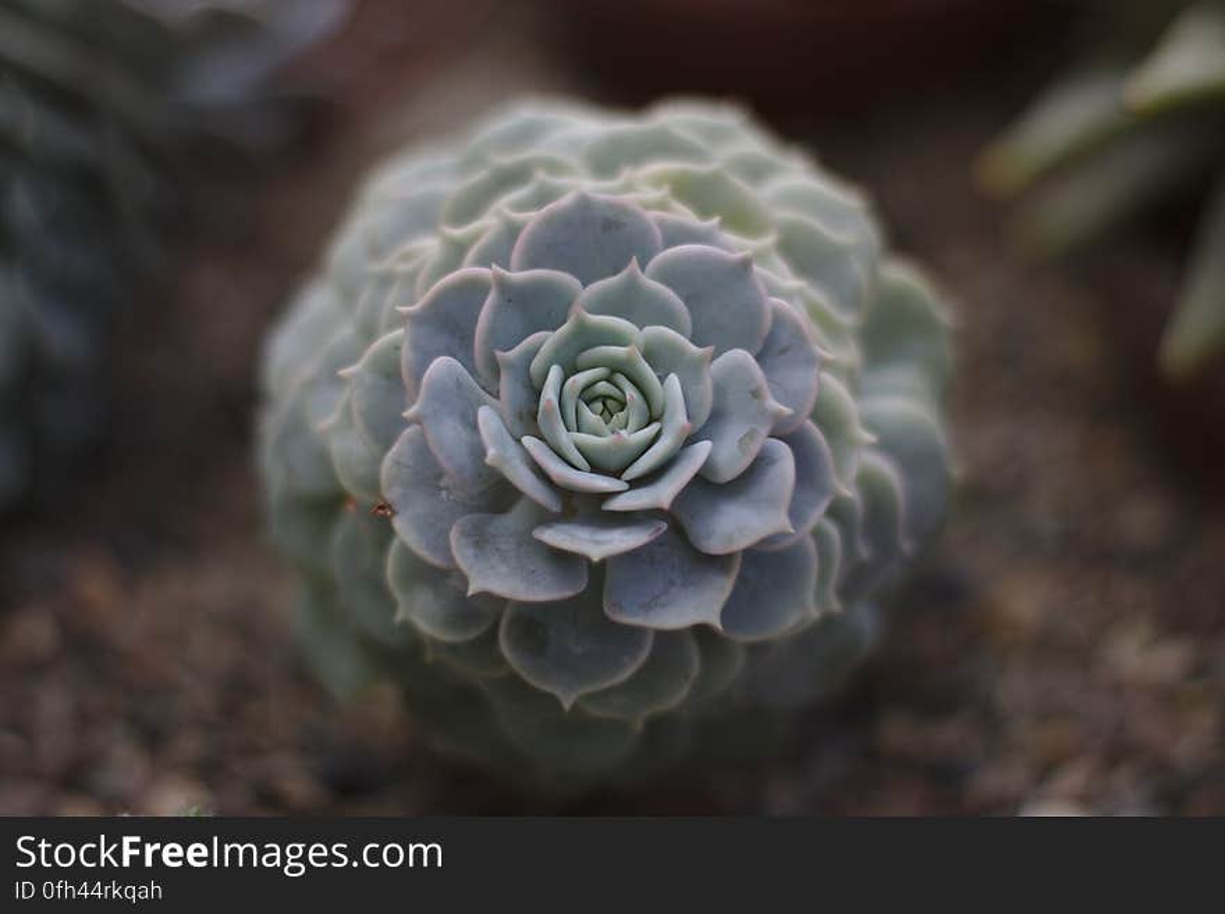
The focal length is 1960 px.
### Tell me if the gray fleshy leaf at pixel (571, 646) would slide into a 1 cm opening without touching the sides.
No

